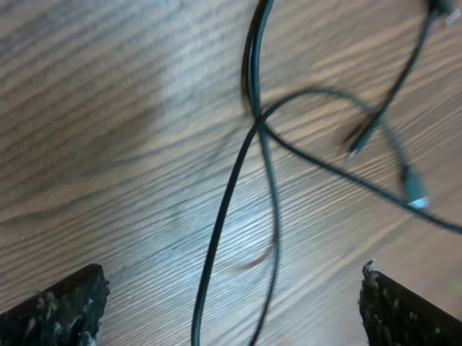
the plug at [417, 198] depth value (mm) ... 282
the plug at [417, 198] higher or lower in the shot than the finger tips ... higher
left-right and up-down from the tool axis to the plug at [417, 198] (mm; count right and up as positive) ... [163, -72]
